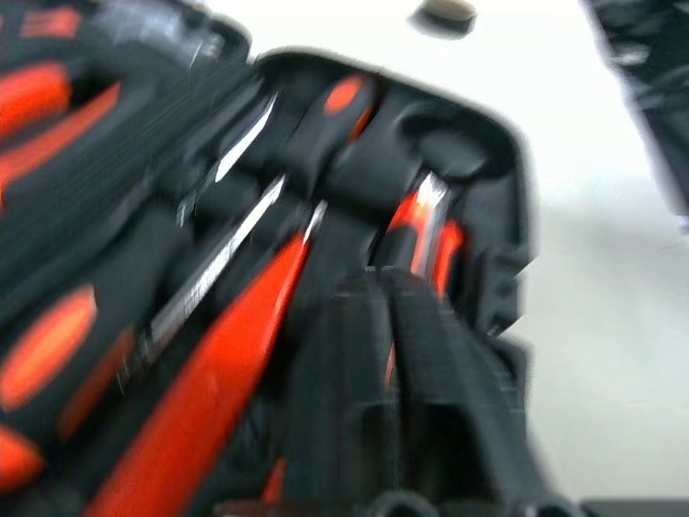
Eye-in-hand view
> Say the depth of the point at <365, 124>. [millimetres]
192mm.
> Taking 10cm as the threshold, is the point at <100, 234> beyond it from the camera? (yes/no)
Yes.
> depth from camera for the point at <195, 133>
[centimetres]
15.9cm.
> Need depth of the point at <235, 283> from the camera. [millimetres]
123mm.
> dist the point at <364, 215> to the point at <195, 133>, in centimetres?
7.1cm.
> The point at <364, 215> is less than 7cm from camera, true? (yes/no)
No.
